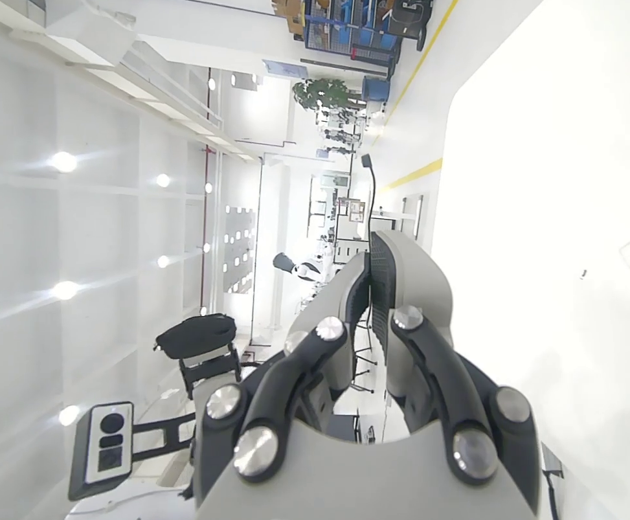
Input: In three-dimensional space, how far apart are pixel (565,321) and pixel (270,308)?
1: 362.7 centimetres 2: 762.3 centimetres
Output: 2
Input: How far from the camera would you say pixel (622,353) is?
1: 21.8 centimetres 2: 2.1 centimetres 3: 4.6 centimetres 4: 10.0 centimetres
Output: 1
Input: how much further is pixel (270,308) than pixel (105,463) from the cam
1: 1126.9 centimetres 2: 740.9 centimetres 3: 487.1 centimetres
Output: 2
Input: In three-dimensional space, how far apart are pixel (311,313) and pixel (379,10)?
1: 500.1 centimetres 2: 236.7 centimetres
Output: 1
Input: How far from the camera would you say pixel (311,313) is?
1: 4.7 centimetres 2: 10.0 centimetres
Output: 2
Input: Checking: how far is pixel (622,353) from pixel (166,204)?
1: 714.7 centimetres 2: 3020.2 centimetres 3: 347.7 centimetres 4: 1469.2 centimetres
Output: 1
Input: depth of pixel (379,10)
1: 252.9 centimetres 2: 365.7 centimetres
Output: 2
